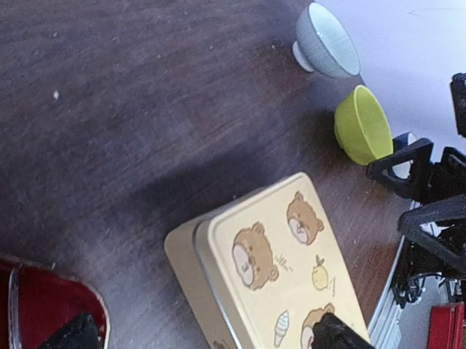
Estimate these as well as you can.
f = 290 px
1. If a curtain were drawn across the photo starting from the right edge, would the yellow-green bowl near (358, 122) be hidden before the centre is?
yes
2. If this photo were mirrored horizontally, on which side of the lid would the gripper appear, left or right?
right
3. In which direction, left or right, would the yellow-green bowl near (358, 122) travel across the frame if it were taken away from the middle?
right
